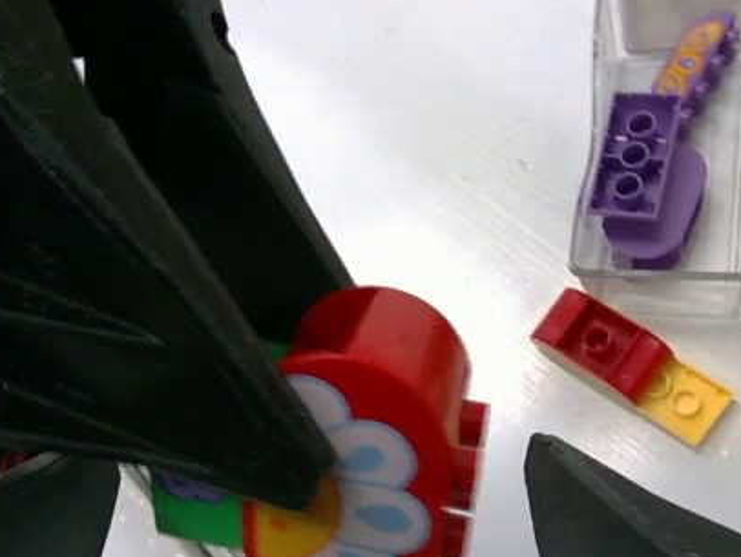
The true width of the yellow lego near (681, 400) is 1.3 inches.
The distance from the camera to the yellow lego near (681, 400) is 13.6 inches.
